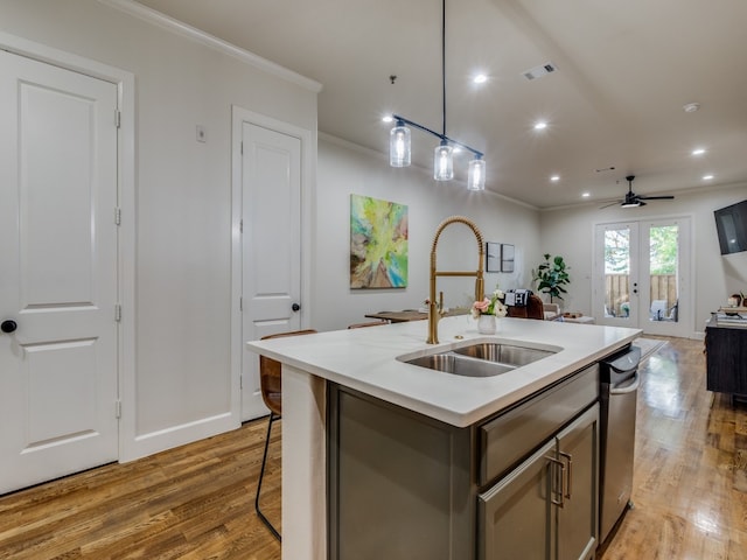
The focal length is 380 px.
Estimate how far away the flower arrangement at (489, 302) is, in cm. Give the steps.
Endpoints: (471, 309), (507, 309)
Real size: about 18.2 cm
Size in pixels = 507 - 471 = 36 px
Depth = focal length * real size / size in pixels = 380 * 18.2 / 36 = 192.1 cm
